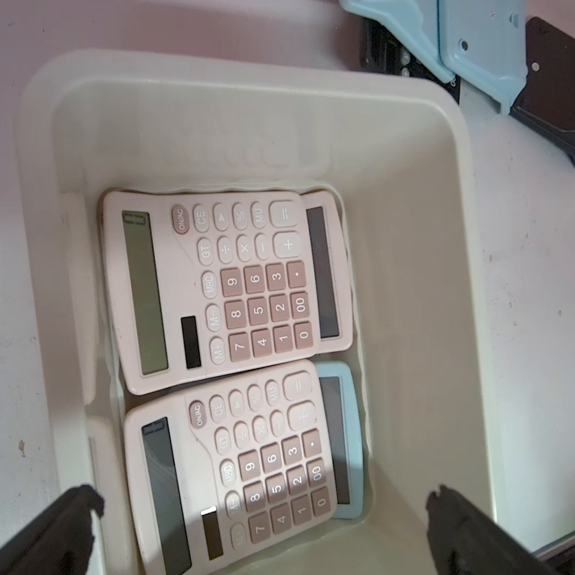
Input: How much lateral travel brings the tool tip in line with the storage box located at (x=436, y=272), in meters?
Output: right 0.103m
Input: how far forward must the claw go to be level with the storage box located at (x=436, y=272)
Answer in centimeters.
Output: 13.1cm
